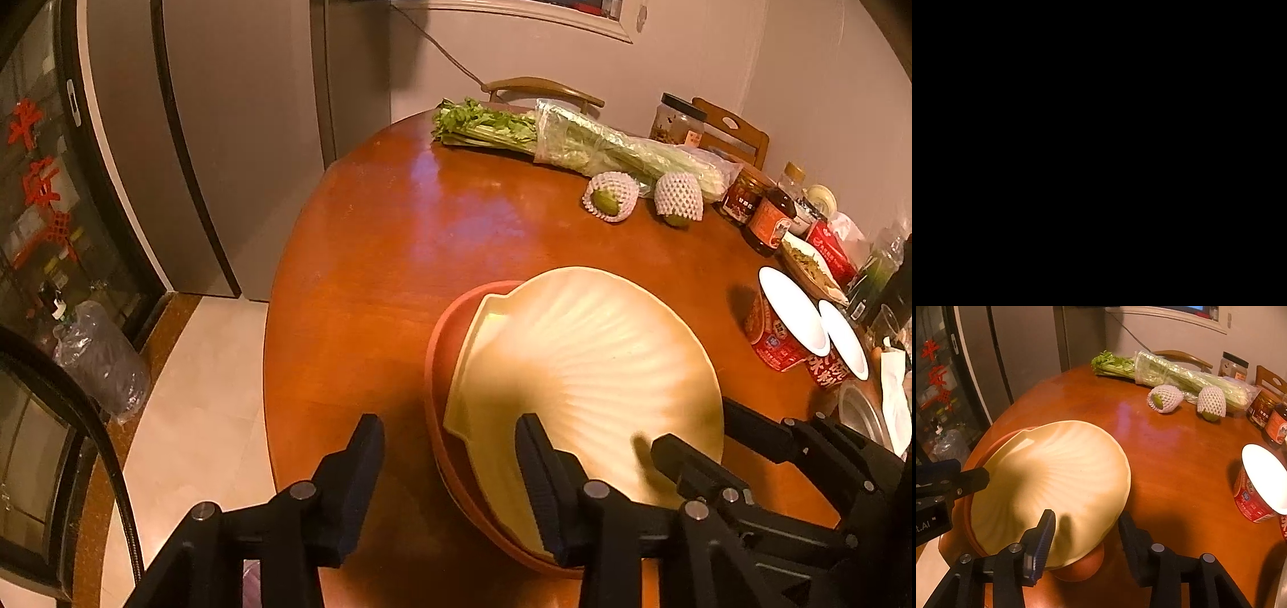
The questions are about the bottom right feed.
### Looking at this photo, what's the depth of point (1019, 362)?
~847 mm.

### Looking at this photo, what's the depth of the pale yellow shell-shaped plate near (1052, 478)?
~161 mm.

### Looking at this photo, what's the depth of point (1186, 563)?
~66 mm.

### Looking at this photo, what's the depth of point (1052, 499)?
~146 mm.

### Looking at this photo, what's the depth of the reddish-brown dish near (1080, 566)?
~101 mm.

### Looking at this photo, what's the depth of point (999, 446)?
~172 mm.

